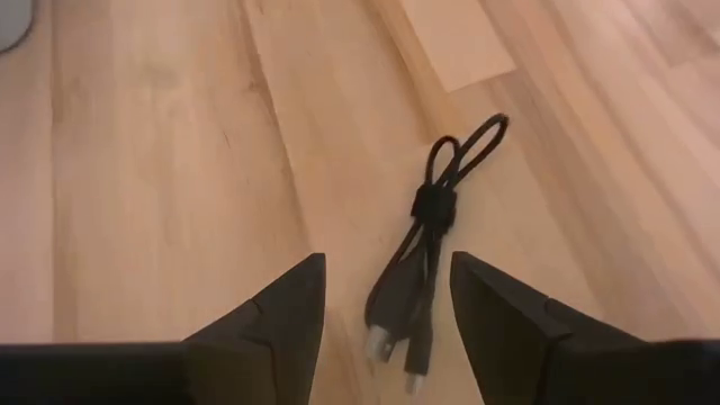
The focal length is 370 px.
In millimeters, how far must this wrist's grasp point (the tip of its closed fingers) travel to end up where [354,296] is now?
63

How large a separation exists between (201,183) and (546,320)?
0.180 m

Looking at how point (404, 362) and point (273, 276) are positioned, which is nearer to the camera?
point (404, 362)

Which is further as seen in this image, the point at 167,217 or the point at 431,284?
the point at 167,217

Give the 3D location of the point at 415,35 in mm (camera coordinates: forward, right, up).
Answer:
(212, 35, 99)

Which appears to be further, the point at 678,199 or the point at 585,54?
the point at 585,54

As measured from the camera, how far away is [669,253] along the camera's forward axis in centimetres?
15.5

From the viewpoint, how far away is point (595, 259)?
15.8 cm

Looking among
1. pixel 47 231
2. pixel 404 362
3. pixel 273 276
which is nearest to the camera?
pixel 404 362

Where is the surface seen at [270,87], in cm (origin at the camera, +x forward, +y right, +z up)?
(21.3, -5.1, 6.9)

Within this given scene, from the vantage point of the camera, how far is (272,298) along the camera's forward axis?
7.3cm

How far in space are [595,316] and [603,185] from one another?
0.061 metres

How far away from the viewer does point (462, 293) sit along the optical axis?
0.095 meters

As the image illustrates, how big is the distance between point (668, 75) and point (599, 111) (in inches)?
1.63

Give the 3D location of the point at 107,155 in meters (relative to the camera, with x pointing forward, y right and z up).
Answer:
(0.213, -0.147, 0.029)

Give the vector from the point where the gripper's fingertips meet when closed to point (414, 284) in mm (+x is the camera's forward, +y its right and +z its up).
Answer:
(51, 15, -16)

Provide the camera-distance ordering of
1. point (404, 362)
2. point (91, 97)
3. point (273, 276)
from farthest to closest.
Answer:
point (91, 97)
point (273, 276)
point (404, 362)

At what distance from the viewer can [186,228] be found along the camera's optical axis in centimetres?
18.9

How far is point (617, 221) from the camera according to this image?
163 mm

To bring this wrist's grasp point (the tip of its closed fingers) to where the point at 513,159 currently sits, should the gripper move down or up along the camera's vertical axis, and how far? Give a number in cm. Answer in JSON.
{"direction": "up", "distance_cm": 4.1}

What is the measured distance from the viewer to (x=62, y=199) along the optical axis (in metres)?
0.206

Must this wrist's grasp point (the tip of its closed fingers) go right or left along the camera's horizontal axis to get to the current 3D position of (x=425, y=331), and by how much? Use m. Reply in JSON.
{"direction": "right", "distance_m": 0.019}

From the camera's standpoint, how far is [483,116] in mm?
189

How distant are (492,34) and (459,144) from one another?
0.076m

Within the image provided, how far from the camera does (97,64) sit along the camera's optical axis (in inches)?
9.41

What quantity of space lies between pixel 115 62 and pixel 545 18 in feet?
0.880

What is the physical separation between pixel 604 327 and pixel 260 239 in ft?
0.492
